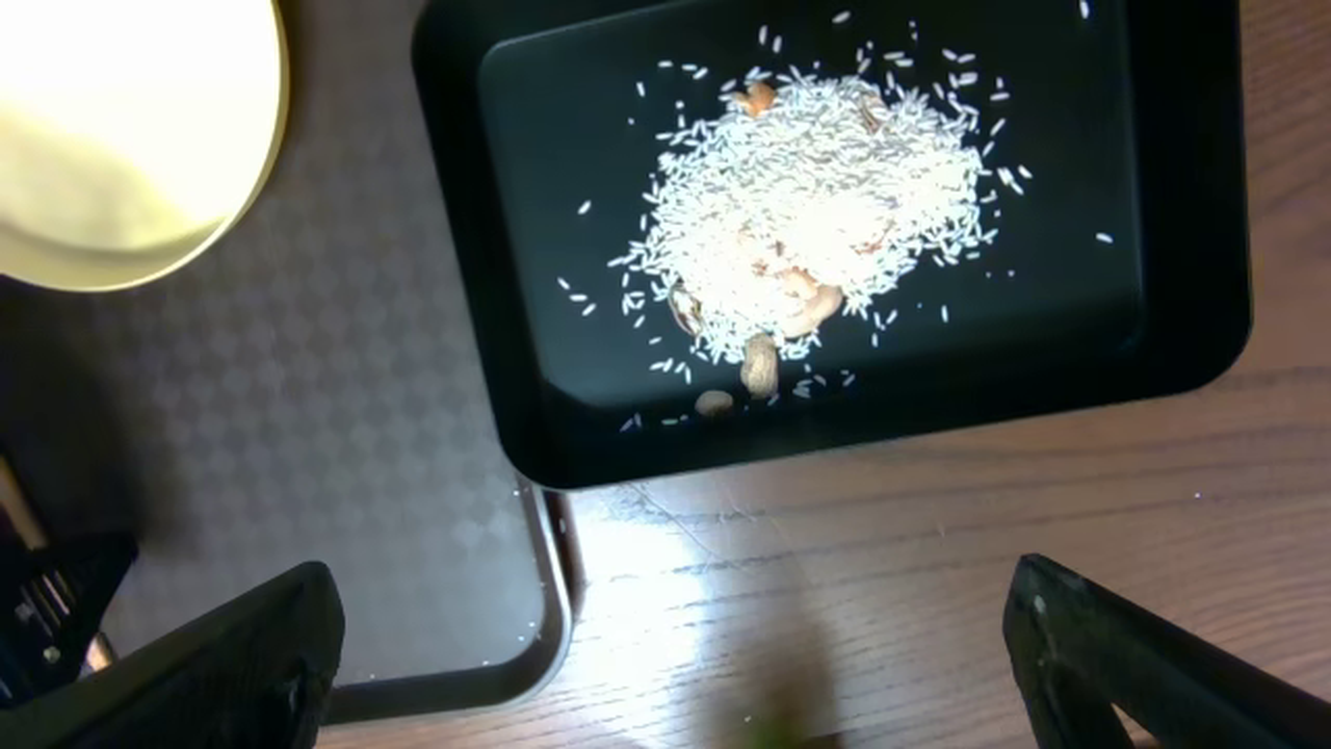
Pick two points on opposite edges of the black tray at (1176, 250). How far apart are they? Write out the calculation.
Real size: about 28.3 cm
Opposite edges: (455, 247), (1245, 215)
Size in pixels = sqrt((1245 - 455)^2 + (247 - 215)^2) = 791 px
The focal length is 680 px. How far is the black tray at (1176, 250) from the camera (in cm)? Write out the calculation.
Distance = focal length * real size / size in pixels = 680 * 28.3 / 791 = 24.3 cm
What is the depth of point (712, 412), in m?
0.288
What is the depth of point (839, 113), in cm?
26.1
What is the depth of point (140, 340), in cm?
30.3
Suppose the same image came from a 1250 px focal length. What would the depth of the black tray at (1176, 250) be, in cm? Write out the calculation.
Distance = focal length * real size / size in pixels = 1250 * 28.3 / 791 = 44.7 cm
